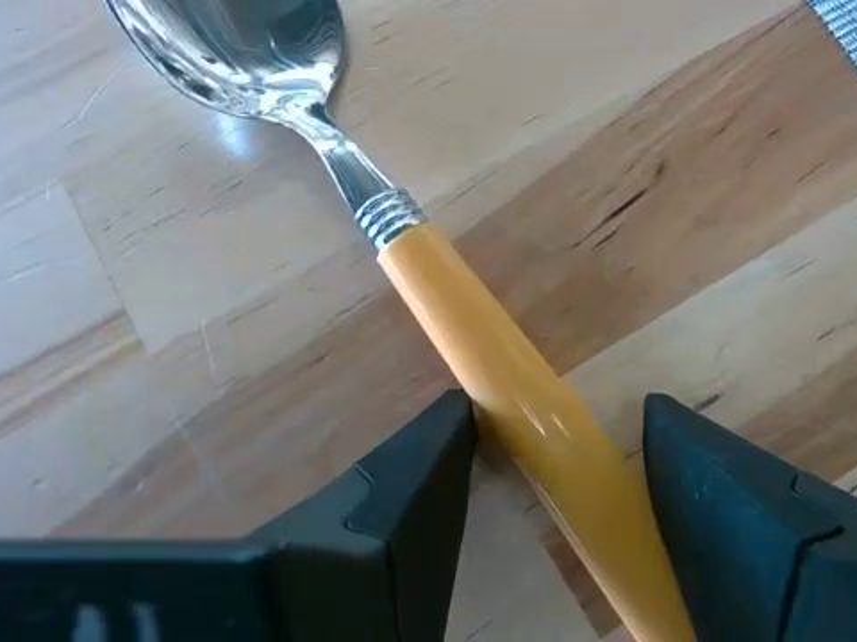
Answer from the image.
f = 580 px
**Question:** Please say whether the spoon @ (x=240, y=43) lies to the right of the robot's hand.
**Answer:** No.

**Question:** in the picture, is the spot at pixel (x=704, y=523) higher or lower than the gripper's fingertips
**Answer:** Lower.

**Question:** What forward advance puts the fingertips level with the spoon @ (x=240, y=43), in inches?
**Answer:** About 1.0 in.

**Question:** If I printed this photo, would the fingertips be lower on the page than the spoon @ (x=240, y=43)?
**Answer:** Yes.

